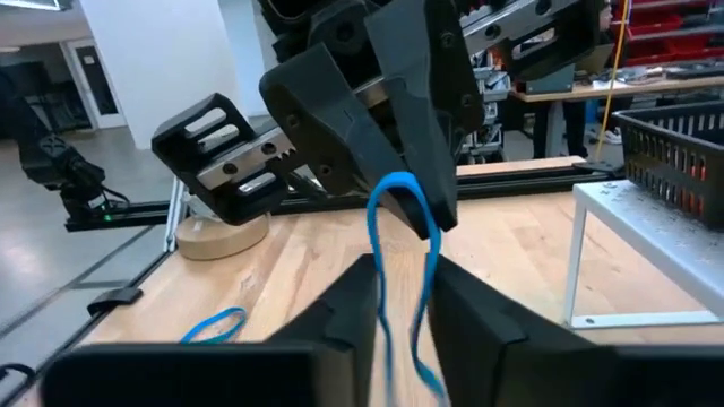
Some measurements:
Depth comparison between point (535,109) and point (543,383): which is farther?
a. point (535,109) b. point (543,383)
a
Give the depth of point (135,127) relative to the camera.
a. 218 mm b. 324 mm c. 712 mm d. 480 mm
d
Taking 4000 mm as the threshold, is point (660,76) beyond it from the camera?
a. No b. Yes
a
